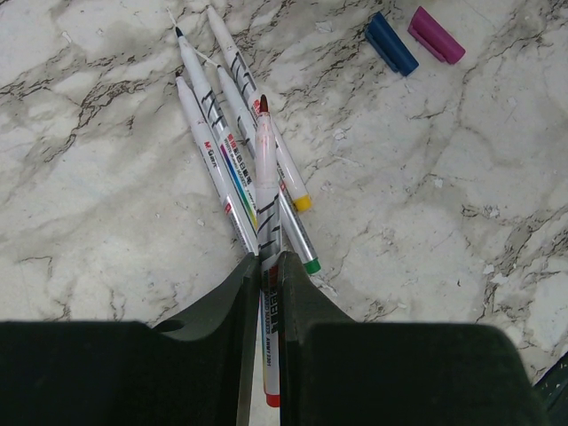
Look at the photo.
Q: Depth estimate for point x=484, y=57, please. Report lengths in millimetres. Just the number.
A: 237
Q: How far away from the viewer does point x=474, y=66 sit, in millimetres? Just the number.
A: 235
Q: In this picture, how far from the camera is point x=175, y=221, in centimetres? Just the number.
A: 19.4
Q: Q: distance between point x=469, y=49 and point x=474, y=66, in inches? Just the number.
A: 0.5
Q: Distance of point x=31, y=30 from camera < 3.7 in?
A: No
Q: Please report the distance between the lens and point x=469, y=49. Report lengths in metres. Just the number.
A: 0.235
